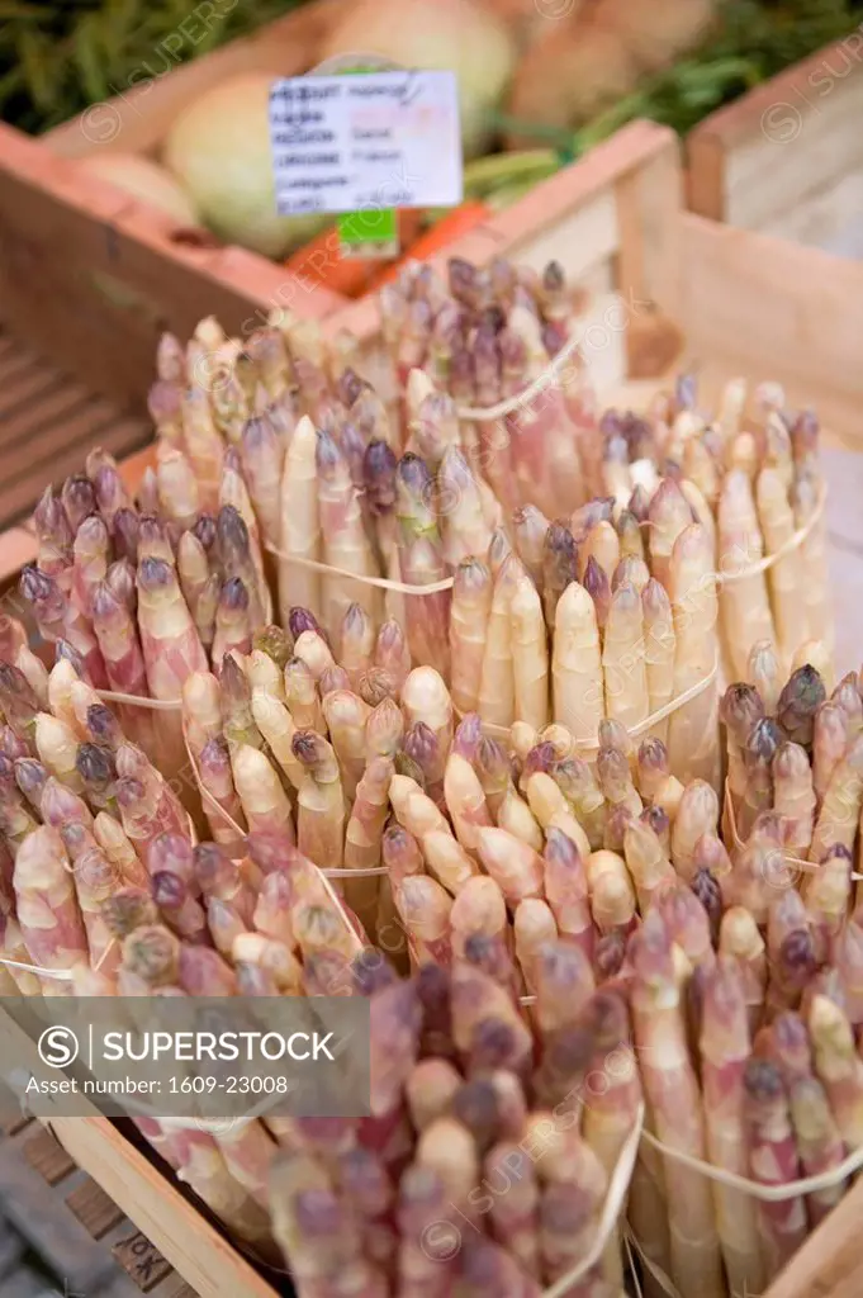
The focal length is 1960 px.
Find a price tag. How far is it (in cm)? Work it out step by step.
Pixel: (366, 146)
Endpoints: (273, 151), (460, 141)
Apparent size = √((460 - 273)² + (151 - 141)²) = 187 px
True size ≈ 10.5 cm
Depth = focal length · true size / apparent size = 1960 · 10.5 / 187 = 110.1 cm
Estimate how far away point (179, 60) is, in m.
1.452
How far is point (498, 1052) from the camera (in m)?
0.697
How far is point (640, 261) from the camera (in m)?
1.222
